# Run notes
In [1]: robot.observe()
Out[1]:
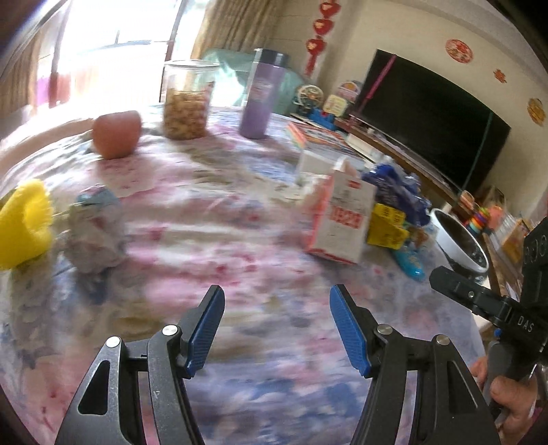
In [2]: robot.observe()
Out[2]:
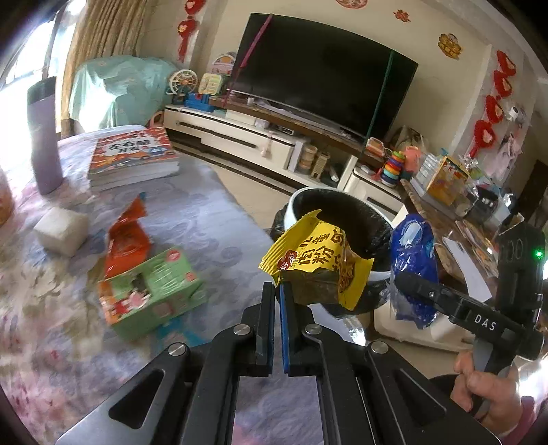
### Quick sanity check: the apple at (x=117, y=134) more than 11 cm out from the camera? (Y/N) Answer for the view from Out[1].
Y

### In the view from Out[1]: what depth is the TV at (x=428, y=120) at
109.5 cm

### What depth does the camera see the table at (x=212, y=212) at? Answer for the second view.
28.5 cm

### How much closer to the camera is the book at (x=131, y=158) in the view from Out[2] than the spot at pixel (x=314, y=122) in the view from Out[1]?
134.9 cm

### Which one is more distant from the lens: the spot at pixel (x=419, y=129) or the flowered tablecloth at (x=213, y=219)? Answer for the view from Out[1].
the spot at pixel (x=419, y=129)

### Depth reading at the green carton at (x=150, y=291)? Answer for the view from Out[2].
13.5 cm

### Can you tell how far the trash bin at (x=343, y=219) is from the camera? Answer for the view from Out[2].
42.9 cm

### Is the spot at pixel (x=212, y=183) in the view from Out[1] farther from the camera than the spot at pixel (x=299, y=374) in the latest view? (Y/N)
Y

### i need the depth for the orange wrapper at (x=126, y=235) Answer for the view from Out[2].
16.7 cm

